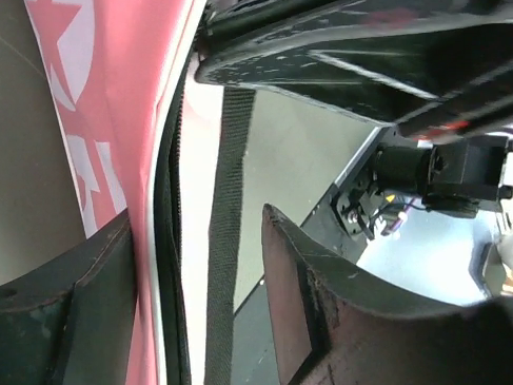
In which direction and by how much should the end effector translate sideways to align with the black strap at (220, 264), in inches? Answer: Right: 0.4 inches.
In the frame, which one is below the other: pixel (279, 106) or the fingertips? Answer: The fingertips.
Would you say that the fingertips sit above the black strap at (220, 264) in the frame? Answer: Yes.
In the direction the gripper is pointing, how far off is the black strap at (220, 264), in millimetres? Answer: ~28 millimetres.
